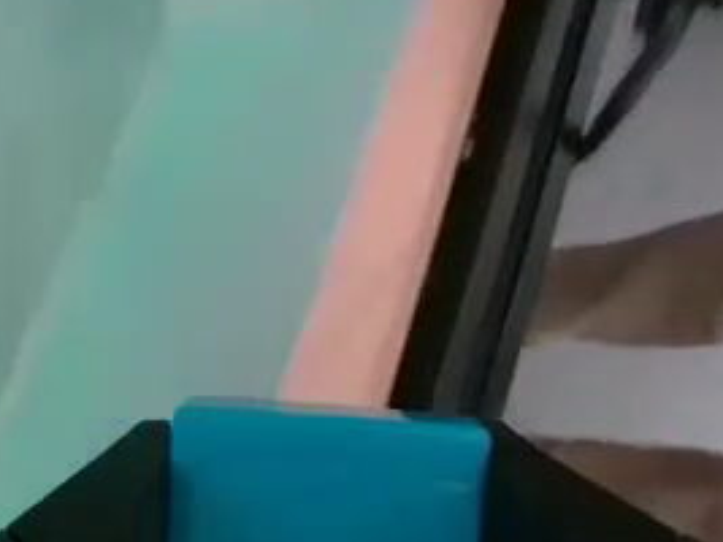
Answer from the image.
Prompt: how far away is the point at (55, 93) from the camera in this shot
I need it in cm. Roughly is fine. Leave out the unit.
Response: 15

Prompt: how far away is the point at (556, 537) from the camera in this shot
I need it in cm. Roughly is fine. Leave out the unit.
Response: 8

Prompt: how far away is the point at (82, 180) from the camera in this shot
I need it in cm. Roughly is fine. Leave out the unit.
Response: 15

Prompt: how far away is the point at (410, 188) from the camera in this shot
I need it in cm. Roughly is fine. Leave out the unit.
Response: 19

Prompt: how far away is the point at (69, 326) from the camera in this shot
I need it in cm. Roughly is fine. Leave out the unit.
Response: 15

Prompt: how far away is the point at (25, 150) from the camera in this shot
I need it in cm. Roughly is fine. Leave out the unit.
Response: 15

